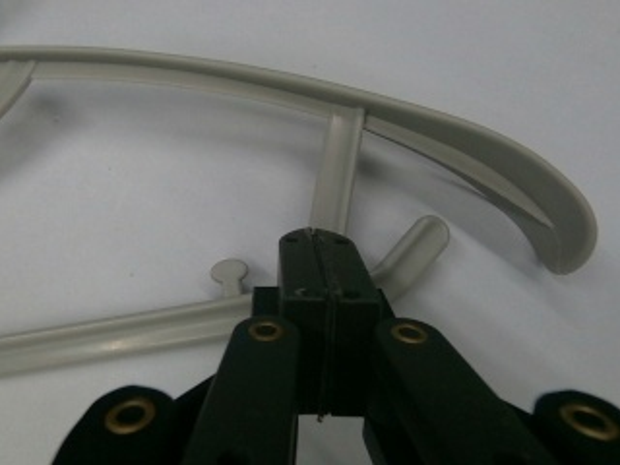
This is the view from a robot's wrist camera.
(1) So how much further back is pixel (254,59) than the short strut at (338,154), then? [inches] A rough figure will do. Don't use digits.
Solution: two inches
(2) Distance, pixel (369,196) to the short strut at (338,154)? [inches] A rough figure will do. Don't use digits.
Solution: one inch
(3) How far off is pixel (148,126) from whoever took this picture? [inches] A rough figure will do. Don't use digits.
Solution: six inches
